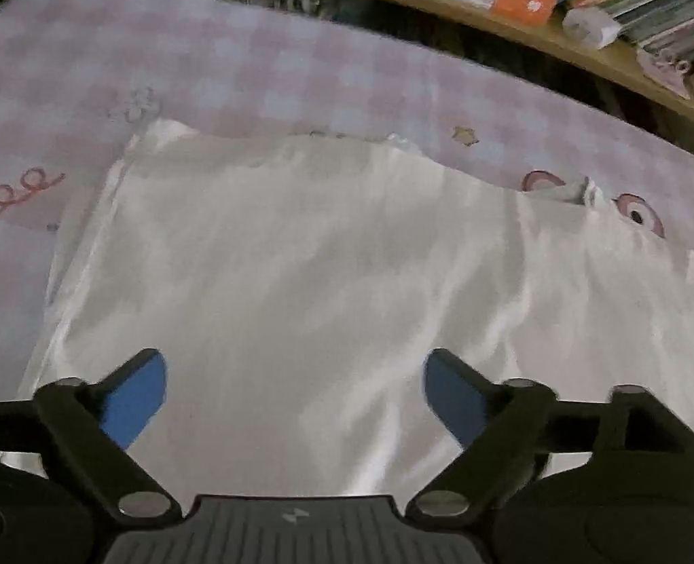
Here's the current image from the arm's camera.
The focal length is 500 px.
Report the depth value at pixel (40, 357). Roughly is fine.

About 9 inches from the camera.

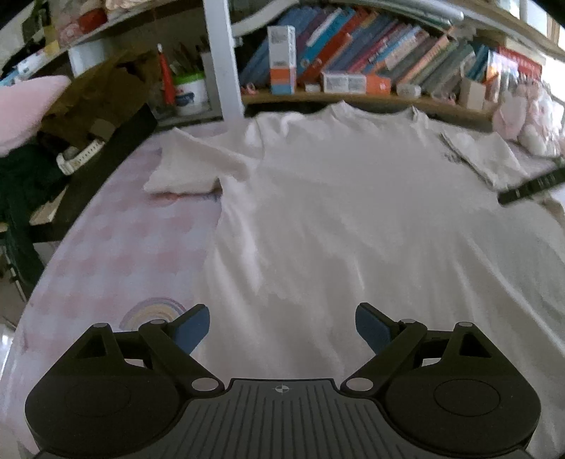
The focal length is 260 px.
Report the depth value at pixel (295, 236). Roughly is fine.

About 9 inches from the camera.

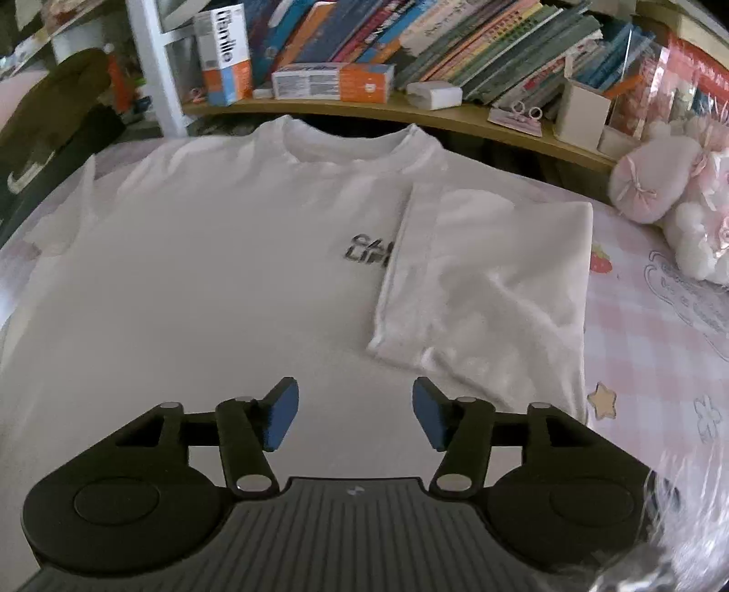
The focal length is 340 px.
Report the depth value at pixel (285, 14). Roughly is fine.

About 13 inches from the camera.

